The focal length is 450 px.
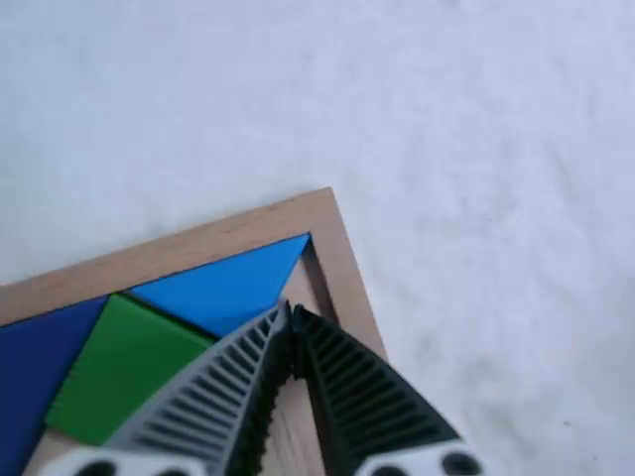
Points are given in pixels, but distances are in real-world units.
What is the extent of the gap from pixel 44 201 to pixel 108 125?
0.028 meters

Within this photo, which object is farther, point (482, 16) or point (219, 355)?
point (482, 16)

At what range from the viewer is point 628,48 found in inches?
5.76

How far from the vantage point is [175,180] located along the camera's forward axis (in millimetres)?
130

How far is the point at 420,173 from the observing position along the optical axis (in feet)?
0.446

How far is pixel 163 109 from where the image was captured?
0.431 feet

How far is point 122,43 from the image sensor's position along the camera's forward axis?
13.2cm

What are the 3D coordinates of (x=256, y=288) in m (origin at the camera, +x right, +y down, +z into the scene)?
(-0.017, 0.013, 0.122)

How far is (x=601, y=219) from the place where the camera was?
0.139 meters

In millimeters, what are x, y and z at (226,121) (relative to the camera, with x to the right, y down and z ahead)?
(-27, -35, 133)

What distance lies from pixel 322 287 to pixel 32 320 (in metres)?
0.076

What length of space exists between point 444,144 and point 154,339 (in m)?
0.100

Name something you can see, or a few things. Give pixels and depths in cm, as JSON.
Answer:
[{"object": "light blue triangle", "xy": [223, 288], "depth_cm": 12.1}, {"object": "square wooden tray", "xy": [342, 262], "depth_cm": 12.6}]

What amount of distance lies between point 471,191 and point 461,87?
33 millimetres

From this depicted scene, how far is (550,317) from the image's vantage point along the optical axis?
0.135m

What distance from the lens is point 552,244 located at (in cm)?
13.7

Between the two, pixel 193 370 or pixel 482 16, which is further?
pixel 482 16
